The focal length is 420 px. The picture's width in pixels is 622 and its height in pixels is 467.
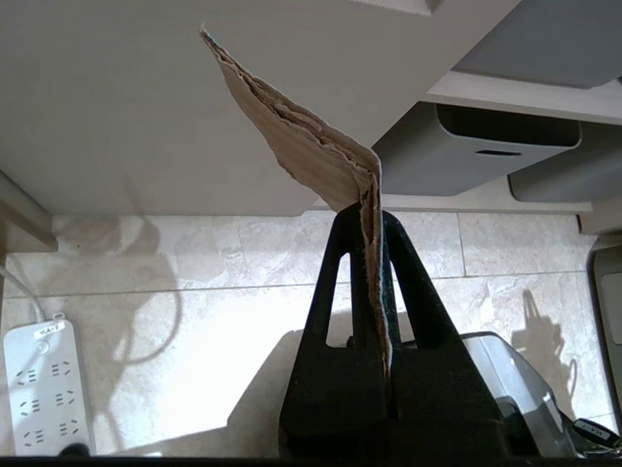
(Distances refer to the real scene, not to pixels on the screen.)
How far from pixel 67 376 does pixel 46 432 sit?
81 mm

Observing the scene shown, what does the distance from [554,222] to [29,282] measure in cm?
111.1

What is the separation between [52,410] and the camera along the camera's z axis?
2.081 feet

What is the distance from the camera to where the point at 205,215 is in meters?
0.770

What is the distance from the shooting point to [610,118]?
0.505m

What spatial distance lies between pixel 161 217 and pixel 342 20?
565 mm

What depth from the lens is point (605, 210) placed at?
975 millimetres

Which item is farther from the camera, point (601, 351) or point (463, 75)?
point (601, 351)

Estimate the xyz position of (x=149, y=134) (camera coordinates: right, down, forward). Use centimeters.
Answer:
(-16.6, -10.2, 44.1)

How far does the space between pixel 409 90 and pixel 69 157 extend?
378 mm

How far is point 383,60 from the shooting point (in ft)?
1.103

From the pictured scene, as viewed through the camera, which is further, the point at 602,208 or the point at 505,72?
the point at 602,208

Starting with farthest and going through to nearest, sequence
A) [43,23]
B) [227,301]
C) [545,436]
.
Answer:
[227,301] > [545,436] > [43,23]

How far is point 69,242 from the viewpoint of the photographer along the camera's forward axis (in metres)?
0.717

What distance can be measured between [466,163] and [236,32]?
0.485 metres

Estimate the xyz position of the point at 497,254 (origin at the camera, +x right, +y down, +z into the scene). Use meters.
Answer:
(0.427, 0.048, 0.945)

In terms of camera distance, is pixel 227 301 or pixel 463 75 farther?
pixel 227 301

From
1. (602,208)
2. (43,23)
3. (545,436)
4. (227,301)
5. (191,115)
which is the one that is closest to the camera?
(43,23)

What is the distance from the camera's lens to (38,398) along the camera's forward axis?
2.079ft

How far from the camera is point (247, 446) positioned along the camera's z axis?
714mm

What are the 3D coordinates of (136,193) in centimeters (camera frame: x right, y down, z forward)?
(-25.6, -5.8, 62.8)

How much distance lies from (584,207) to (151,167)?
3.237 feet

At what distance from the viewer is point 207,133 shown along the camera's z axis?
0.449m
